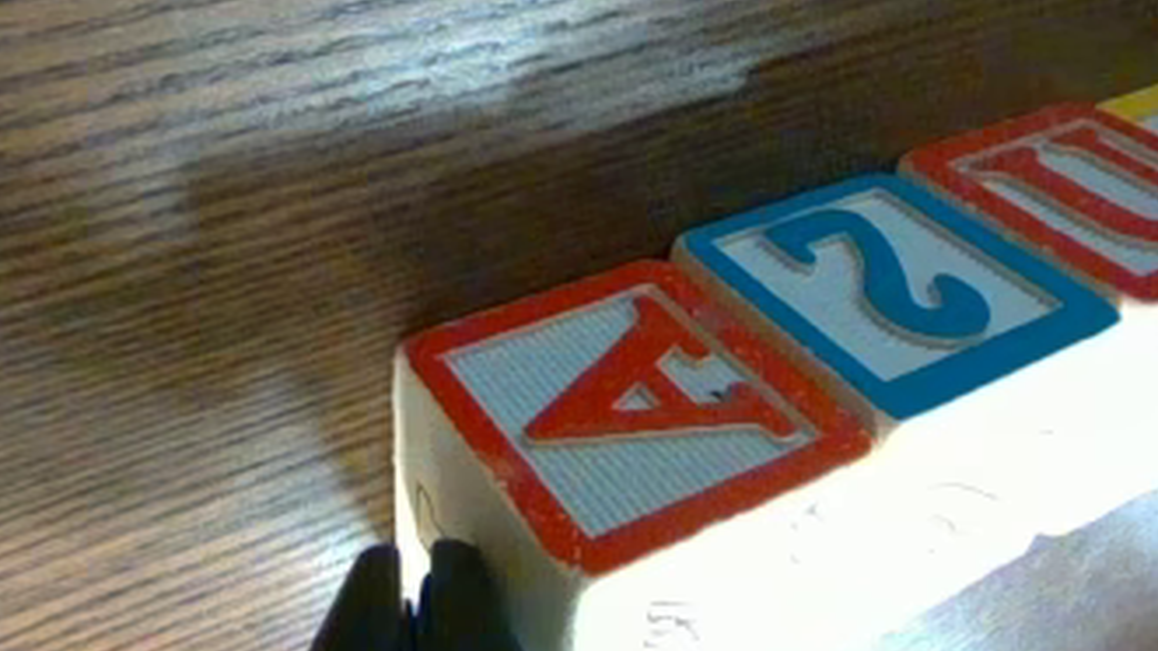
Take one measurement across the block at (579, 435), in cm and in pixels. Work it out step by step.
Physical span ≈ 3.2 cm
Endpoints: (461, 320), (742, 594)
Apparent span = √((742 − 461)² + (594 − 320)²) = 392 px
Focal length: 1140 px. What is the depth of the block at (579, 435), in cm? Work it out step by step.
Distance = focal length × physical span ÷ apparent span = 1140 × 3.2 ÷ 392 = 9.3 cm
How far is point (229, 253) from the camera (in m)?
0.090
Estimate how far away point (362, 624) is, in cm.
7.8
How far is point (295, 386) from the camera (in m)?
0.100
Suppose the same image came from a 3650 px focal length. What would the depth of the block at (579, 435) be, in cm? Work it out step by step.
Distance = focal length × physical span ÷ apparent span = 3650 × 3.2 ÷ 392 = 29.8 cm
